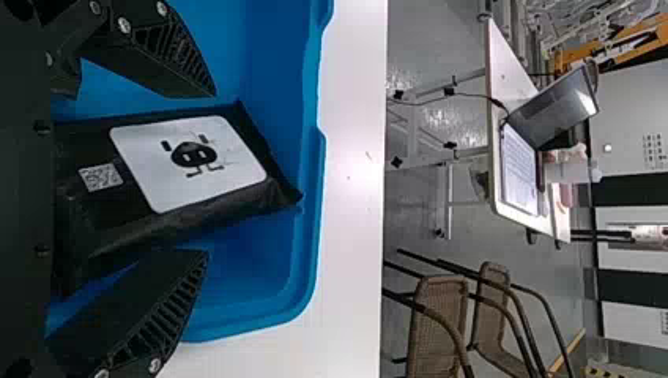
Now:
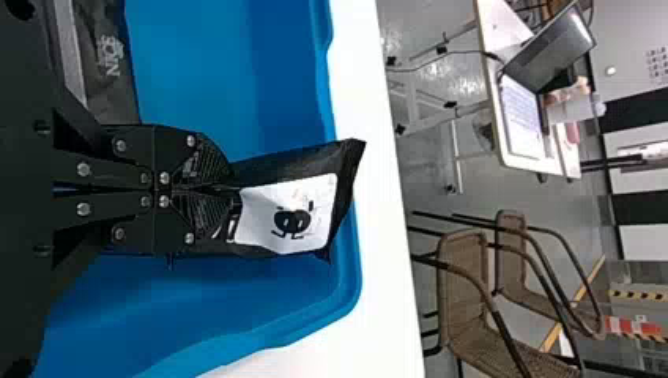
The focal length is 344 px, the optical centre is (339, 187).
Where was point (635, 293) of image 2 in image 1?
[612, 374]
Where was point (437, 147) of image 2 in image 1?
[431, 189]
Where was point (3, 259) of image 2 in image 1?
on the gripper
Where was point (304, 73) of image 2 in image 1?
[294, 49]
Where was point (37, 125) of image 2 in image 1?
on the gripper
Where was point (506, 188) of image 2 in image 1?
[495, 243]
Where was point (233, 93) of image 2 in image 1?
[215, 60]
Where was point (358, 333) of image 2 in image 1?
[309, 355]
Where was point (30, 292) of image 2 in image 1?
on the gripper
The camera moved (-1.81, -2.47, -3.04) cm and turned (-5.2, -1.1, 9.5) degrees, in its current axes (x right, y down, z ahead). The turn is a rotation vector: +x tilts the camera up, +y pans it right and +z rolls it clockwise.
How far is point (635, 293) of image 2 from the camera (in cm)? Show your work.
Same point in image 1: (612, 374)
Lens distortion: small
With the camera's turn undone = (612, 374) rotated by (5.2, 1.1, -9.5) degrees = (636, 292)
Parallax in x = 636 - 635 = 1 px, too small to triangulate
Depth by eye ~ 608.7 cm
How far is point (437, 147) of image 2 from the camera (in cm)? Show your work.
Same point in image 1: (431, 189)
Lens distortion: small
With the camera's turn undone = (431, 189) rotated by (5.2, 1.1, -9.5) degrees = (435, 142)
Parallax in y = 142 - 147 = -5 px, too small to triangulate
Depth by eye ~ 219.6 cm
